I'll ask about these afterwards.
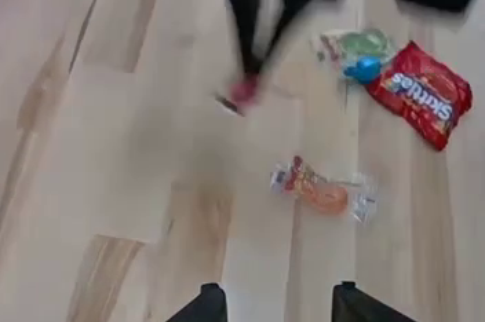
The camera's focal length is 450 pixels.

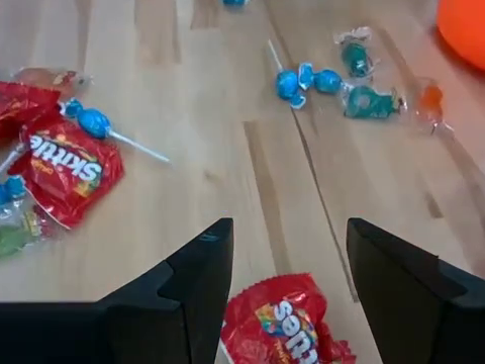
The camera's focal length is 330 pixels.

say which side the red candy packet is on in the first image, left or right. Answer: right
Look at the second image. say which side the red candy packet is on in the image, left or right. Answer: left
